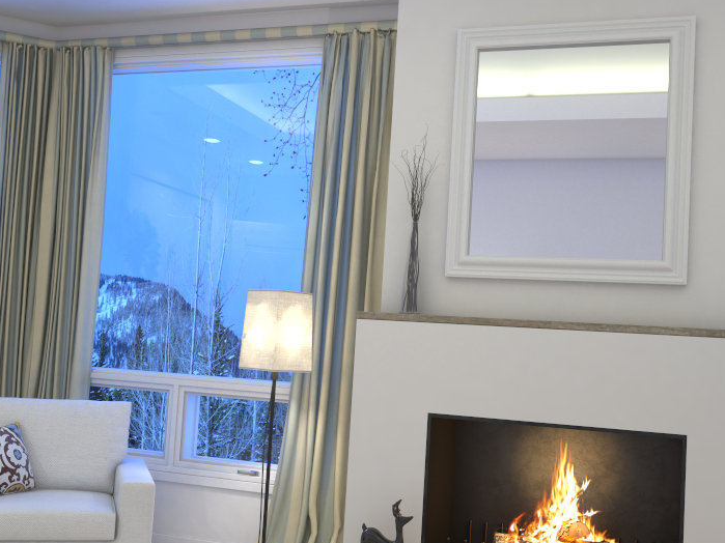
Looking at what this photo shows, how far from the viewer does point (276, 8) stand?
13.6 ft

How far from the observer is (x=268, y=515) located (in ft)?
12.9

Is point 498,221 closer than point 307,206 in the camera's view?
Yes

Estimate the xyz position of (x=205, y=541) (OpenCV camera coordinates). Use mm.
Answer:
(-695, 1199, 4055)

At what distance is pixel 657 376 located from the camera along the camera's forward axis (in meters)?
3.08

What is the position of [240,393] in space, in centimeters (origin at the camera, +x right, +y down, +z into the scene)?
(-55, 54, 409)

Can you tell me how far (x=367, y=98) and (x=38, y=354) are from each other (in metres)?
1.98

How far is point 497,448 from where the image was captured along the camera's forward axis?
3676mm

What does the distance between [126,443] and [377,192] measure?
1.49 metres

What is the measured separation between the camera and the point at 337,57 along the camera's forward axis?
4.00m

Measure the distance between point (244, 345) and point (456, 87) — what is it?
4.28 feet

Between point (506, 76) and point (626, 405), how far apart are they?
4.17ft

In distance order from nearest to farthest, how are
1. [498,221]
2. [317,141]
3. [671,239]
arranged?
[671,239] < [498,221] < [317,141]

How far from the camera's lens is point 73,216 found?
14.4 ft

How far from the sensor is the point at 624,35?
3284 millimetres

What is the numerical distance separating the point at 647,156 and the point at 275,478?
2025mm

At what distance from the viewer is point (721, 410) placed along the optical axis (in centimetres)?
301

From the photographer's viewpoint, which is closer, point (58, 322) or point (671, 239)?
point (671, 239)

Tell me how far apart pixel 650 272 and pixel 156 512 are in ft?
7.94

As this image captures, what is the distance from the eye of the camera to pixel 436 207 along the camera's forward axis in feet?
11.4

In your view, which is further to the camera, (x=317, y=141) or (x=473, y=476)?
(x=317, y=141)

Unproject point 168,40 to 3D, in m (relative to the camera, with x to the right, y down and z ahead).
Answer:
(-0.91, -1.08, 4.27)

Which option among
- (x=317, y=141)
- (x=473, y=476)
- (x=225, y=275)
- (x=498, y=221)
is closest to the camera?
(x=498, y=221)
